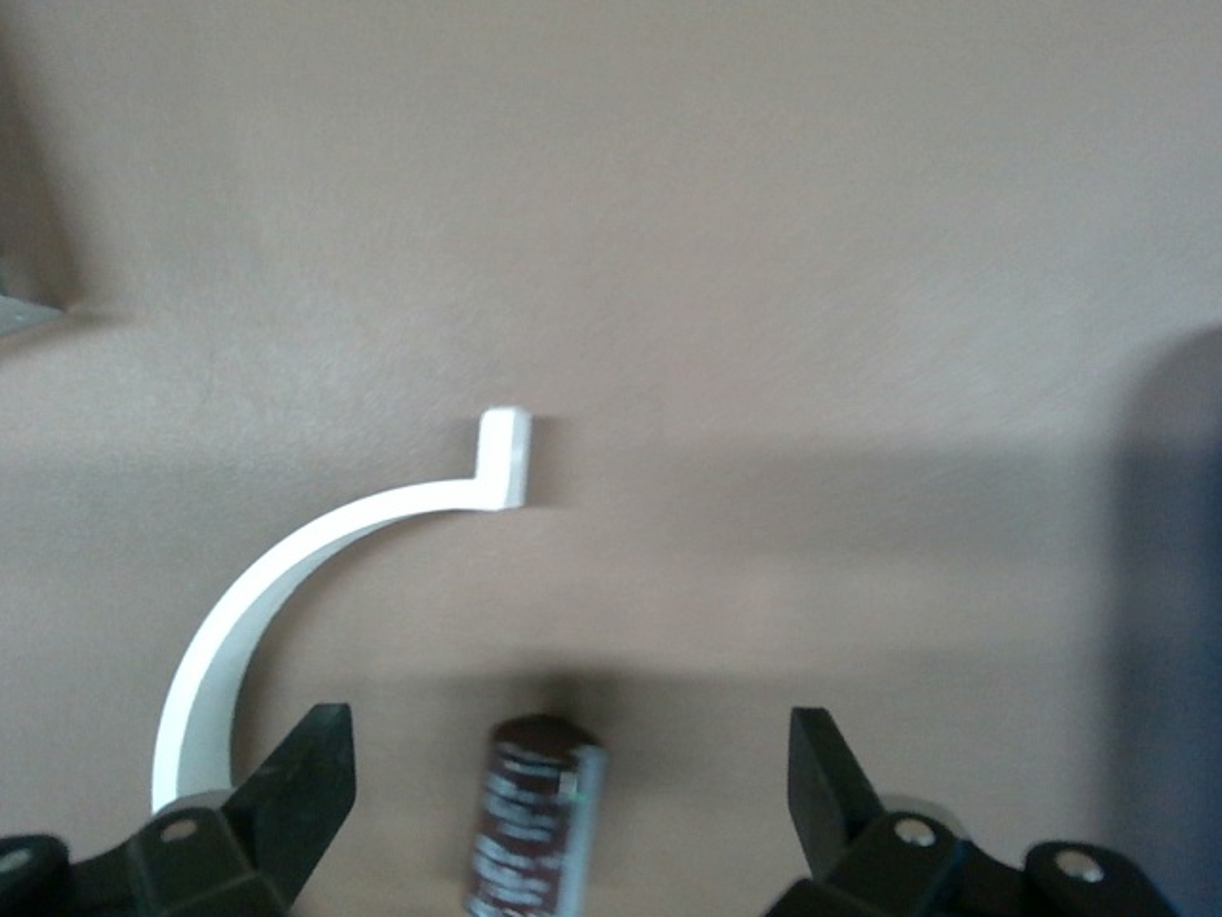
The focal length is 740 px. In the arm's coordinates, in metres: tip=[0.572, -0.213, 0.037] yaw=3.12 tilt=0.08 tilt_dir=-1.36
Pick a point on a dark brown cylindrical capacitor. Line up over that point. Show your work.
Dark brown cylindrical capacitor: pixel (541, 788)
Spot straight below the gripper: (583, 685)
Gap right in the image: about -0.010 m
Gap up in the image: about -0.016 m
Image right, in the arm's axes = (cos(yaw), sin(yaw)) = (cos(3.12), sin(3.12)) = (-1.000, 0.022)
Image up, in the arm's axes = (-sin(yaw), cos(yaw)) = (-0.022, -1.000)
Move = gap right * image right + gap up * image up = -0.010 * (-1.000, 0.022) + (-0.016) * (-0.022, -1.000) = (0.010, 0.016) m
New position = tip + move = (0.572, -0.213) + (0.010, 0.016) = (0.582, -0.197) m
Length of the move = sqrt(0.010^2 + 0.016^2) = 0.019 m
Lined up to begin with (within 0.02 m)? 0.019 < 0.02, so yes
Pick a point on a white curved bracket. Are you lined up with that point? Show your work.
White curved bracket: pixel (201, 702)
Spot straight below the gripper: (583, 685)
Gap right in the image: about -0.098 m
Gap up in the image: about 0.003 m
Image right, in the arm's axes = (cos(yaw), sin(yaw)) = (cos(3.12), sin(3.12)) = (-1.000, 0.022)
Image up, in the arm's axes = (-sin(yaw), cos(yaw)) = (-0.022, -1.000)
Move = gap right * image right + gap up * image up = -0.098 * (-1.000, 0.022) + 0.003 * (-0.022, -1.000) = (0.098, -0.005) m
New position = tip + move = (0.572, -0.213) + (0.098, -0.005) = (0.670, -0.218) m
Length of the move = sqrt(0.098^2 + (-0.005)^2) = 0.098 m
Lined up (within 0.02 m)? 0.098 >= 0.02, so no
